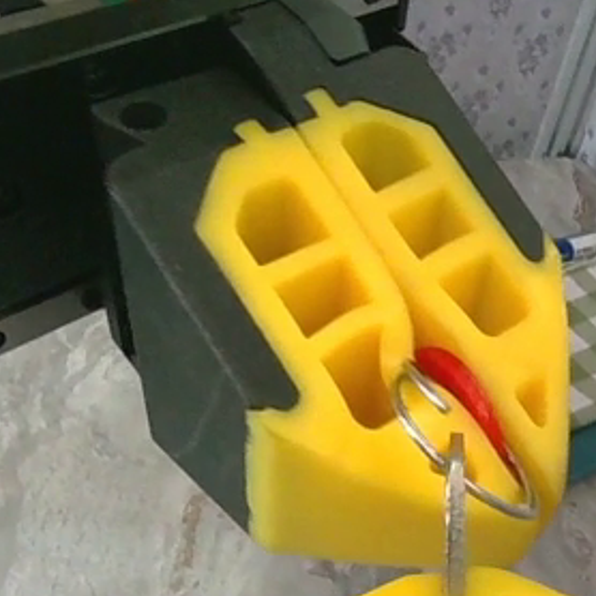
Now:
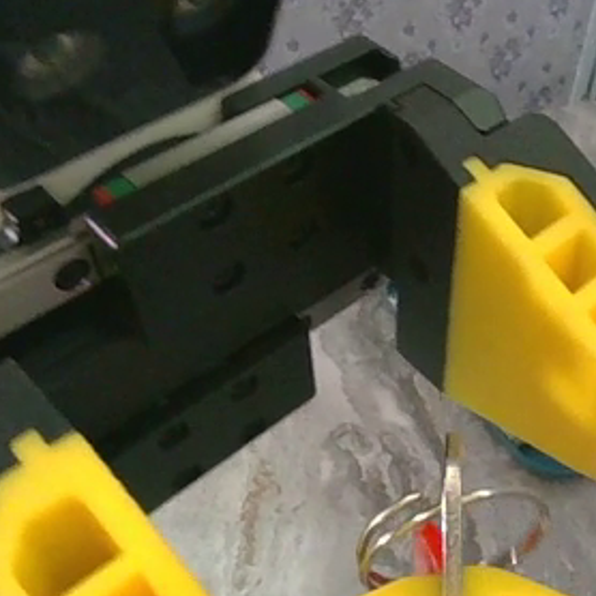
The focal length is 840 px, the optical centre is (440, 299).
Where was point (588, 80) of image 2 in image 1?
[550, 138]
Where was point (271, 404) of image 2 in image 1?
moved
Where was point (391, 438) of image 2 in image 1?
hidden
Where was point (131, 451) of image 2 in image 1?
moved
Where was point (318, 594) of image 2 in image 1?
out of view
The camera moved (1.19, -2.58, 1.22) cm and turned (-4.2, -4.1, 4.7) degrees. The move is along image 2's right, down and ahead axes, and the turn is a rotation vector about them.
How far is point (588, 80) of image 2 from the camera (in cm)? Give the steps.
Match in image 1: (550, 138)
Lens distortion: small
Without the rotation = (550, 138) rotated by (4.2, 4.1, -4.7) degrees = (598, 60)
Disparity in y = 60 − 80 = -20 px
Pixels from centre = 60 − 299 = -239 px
Depth = (focal length × move down − pixels from centre × move ahead) ÷ disparity = (840 × (-2.58) − (-239) × 1.22) ÷ (-20) = (-2167.2 − (-291.58)) ÷ (-20) = -1875.62 ÷ (-20) = 93.8 cm
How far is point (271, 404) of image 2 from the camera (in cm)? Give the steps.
Match in image 1: it moved, so can't triangulate
Estimated depth ≈ 17.1 cm
